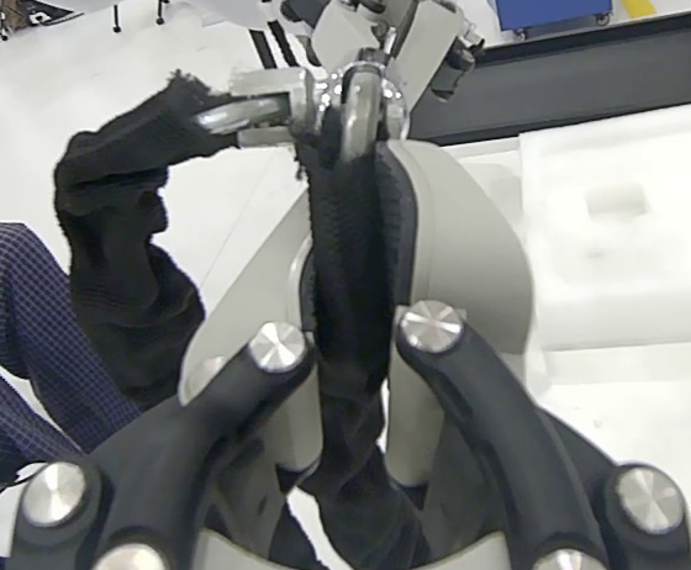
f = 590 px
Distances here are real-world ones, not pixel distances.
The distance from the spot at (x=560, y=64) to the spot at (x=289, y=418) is 109 centimetres.
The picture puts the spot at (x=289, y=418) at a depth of 9 centimetres.
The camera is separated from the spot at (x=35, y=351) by 100 centimetres.
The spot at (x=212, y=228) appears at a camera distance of 175 centimetres.
